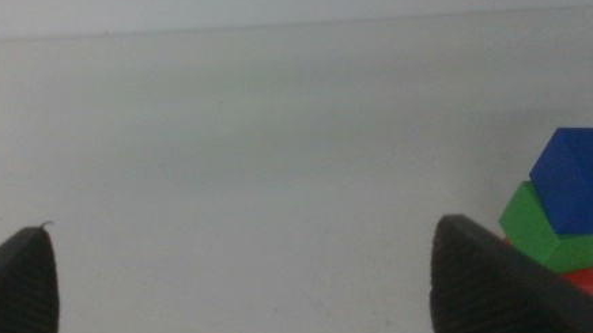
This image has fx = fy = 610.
**Is the green cube rightward of where the gripper currently is? (Y/N)**
Y

**how far in front of the tool tip is the green cube, along the approach
Measure in cm.**
The green cube: 24.6 centimeters.

